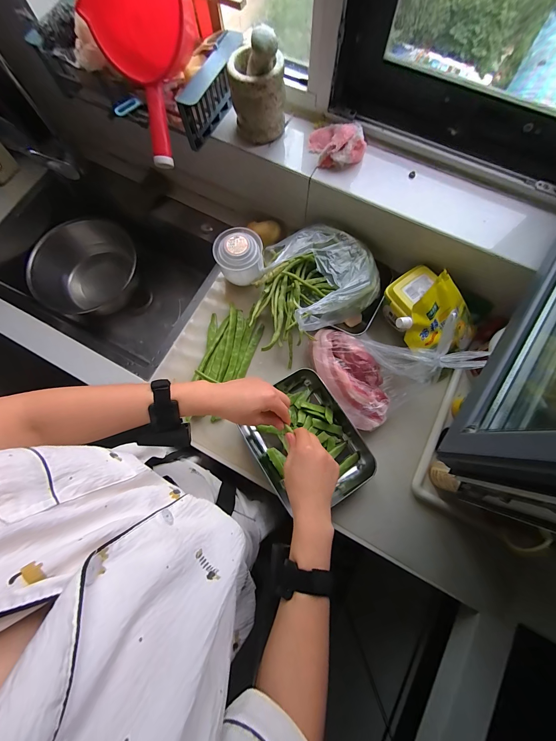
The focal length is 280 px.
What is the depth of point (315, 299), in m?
0.518
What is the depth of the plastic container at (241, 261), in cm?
61.6
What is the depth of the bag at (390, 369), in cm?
54.7
